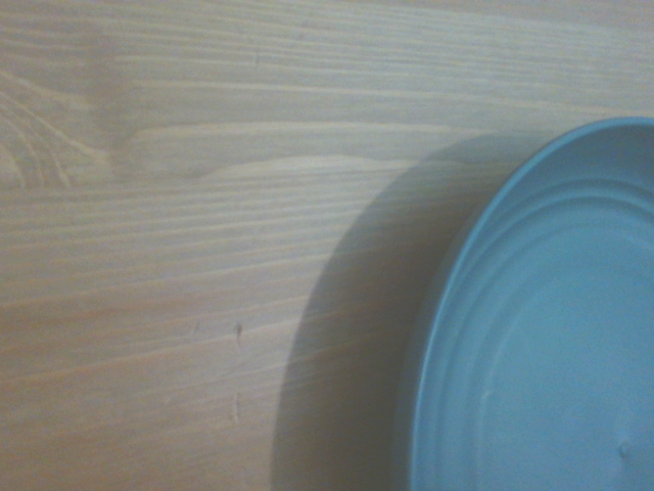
[INFO] plate pixel: <542, 338>
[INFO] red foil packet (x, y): no red foil packet in view
